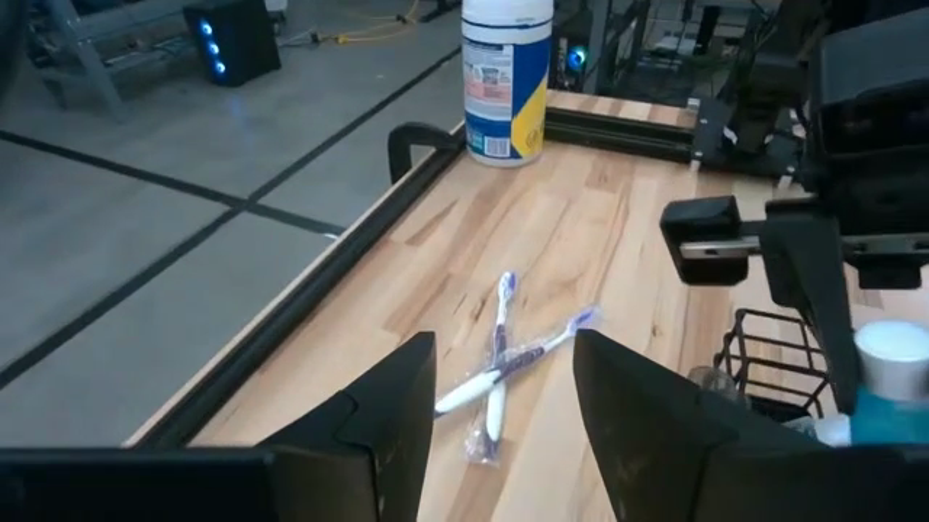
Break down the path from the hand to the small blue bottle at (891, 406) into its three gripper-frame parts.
right 14.5 centimetres / down 5.1 centimetres / forward 4.6 centimetres
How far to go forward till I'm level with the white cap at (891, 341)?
5.7 centimetres
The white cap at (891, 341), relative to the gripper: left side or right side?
right
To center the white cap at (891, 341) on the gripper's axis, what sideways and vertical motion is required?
right 14.7 centimetres / down 3.0 centimetres
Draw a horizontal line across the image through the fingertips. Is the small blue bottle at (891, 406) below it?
yes
